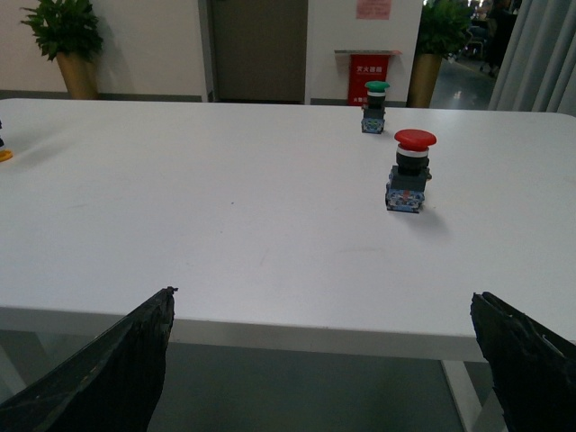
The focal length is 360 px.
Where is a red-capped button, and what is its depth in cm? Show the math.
Location: (415, 139)
Edges: (397, 139), (436, 139)
Apparent span = 436 − 397 = 39 px
Physical span ≈ 3.6 cm
Depth = focal length × physical span / apparent span = 360 × 3.6 / 39 = 33.2 cm
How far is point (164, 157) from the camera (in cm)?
50.1
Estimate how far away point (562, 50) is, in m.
1.170
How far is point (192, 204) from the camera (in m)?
0.382
